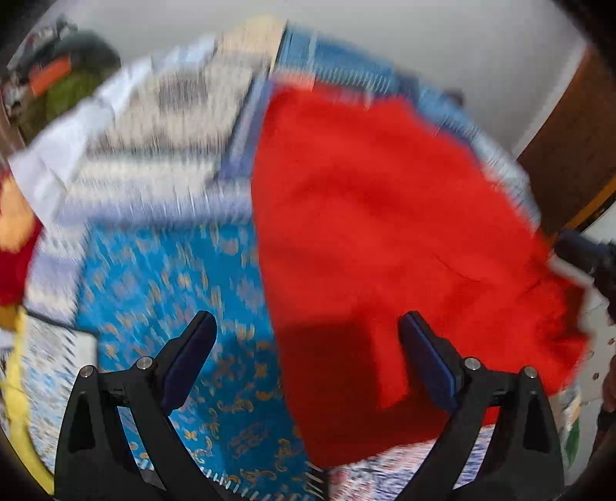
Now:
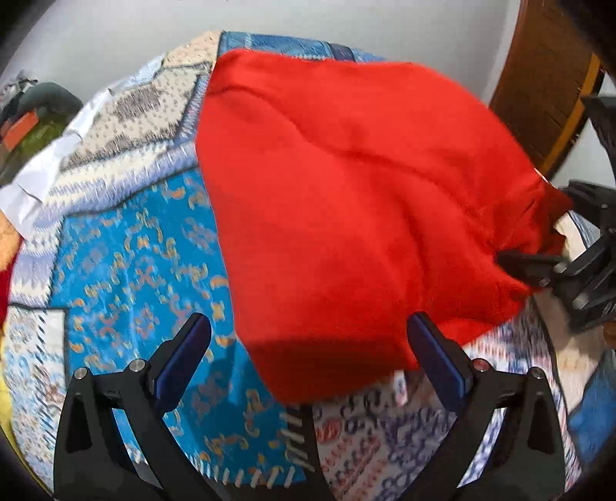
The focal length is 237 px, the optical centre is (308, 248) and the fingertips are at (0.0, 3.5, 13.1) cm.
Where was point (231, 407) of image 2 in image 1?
[266, 450]
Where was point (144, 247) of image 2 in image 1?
[185, 286]
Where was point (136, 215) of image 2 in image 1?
[177, 246]
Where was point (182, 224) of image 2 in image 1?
[231, 276]
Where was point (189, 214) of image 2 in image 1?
[240, 271]
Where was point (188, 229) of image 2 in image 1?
[236, 282]
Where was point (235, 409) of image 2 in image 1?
[269, 452]
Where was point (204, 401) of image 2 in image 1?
[244, 443]
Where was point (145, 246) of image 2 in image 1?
[186, 285]
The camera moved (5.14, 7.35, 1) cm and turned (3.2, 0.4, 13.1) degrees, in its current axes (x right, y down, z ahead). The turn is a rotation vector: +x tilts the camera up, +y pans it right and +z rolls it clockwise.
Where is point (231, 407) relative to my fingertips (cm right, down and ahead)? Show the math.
Same point in image 1: (266, 450)
Lens distortion: too large to triangulate
Estimated depth ≈ 11.8 cm
Right of the camera ≈ -4.9 cm
Down from the camera ≈ 10.0 cm
From the fingertips = (right, down, depth) - fingertips = (-4.9, 10.0, 11.8) - (0.0, 3.5, 13.1) = (-4.9, 6.5, -1.3) cm
Between the fingers? no
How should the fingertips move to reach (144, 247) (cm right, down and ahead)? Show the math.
Same point in image 1: (185, 286)
Lens distortion: too large to triangulate
Estimated depth ≈ 18.3 cm
Right of the camera ≈ -15.3 cm
Down from the camera ≈ 0.0 cm
From the fingertips = (right, down, depth) - fingertips = (-15.3, 0.0, 18.3) - (0.0, 3.5, 13.1) = (-15.3, -3.5, 5.2) cm
Between the fingers? no
